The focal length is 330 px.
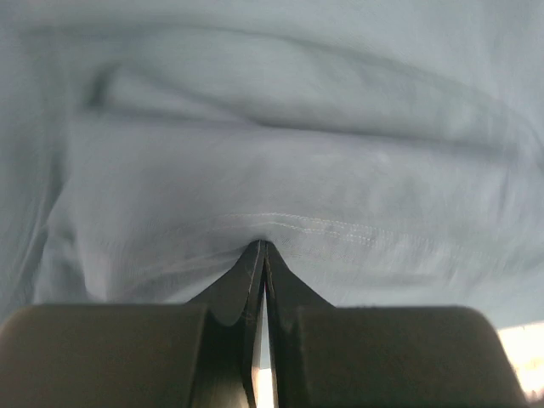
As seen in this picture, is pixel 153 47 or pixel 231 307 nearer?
pixel 231 307

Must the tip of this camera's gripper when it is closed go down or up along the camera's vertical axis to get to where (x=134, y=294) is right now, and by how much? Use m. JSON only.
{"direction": "down", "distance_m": 0.020}

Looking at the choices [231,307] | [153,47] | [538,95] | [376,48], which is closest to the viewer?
[231,307]

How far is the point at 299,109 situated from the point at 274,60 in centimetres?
2.0

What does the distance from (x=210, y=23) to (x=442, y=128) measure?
111 mm

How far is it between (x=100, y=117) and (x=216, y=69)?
0.138ft

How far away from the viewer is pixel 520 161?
0.17m

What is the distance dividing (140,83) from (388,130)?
0.331 feet

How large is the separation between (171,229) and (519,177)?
0.18 m

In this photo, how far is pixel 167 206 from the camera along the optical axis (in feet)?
0.42

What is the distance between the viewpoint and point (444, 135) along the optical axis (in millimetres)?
153

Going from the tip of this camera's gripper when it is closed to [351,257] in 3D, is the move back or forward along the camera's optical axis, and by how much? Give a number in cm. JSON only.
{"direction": "forward", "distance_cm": 1.9}

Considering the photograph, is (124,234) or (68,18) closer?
(68,18)

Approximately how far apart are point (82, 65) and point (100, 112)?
0.049 feet

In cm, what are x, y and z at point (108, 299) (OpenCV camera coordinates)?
(-6.7, 4.0, 14.1)

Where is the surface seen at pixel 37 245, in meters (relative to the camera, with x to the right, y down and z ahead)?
(-0.086, 0.014, 0.125)

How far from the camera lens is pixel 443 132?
152 mm

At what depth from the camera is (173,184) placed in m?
0.13

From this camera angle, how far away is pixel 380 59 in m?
0.13

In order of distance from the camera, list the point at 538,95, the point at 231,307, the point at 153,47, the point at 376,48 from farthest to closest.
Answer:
1. the point at 538,95
2. the point at 376,48
3. the point at 153,47
4. the point at 231,307

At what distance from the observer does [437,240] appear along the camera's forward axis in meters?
0.18

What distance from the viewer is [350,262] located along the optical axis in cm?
17.0

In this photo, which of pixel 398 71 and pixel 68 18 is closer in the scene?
pixel 68 18

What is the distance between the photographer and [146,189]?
12.4 centimetres

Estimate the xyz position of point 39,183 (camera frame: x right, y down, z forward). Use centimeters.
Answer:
(-7.9, -0.8, 11.5)

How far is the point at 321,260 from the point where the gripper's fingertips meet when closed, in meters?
0.03

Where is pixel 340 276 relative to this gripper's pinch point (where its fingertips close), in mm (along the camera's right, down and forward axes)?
(41, 18, 25)
